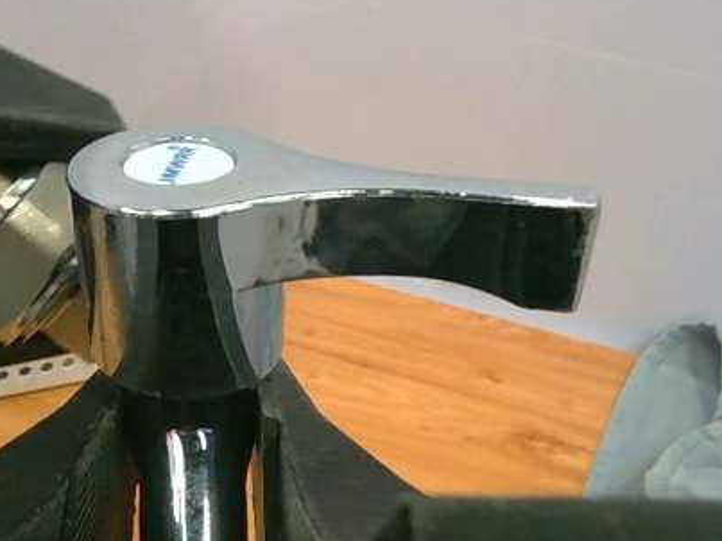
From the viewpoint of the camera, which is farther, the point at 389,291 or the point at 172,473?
the point at 389,291

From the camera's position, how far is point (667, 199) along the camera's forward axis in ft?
2.172

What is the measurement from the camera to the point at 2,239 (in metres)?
0.111

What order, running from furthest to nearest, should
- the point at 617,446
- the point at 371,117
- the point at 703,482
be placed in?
the point at 371,117 → the point at 617,446 → the point at 703,482

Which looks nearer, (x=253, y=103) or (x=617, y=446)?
(x=617, y=446)

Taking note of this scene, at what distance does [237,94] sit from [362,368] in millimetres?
258

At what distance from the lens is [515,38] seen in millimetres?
616

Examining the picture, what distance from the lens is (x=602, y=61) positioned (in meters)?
0.618

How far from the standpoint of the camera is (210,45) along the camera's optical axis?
642 millimetres

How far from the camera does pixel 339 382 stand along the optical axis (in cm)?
58.6

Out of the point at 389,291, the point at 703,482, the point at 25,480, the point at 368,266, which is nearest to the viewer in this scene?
the point at 25,480

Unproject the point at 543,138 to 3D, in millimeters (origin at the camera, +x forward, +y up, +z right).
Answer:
(650, 106, 143)

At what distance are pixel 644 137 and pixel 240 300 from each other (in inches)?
23.67

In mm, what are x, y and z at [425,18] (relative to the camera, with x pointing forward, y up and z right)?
(616, 196, 48)

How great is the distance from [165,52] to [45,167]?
57.4 cm

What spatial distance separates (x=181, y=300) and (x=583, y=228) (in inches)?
1.93

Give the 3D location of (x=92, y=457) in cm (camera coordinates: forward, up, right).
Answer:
(9.0, -2.3, -3.3)

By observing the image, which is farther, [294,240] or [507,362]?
[507,362]

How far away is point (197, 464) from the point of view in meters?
0.104

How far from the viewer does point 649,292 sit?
2.306ft

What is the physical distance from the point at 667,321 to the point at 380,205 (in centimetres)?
67.1

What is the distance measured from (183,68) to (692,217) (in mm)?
436

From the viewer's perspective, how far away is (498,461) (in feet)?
1.825
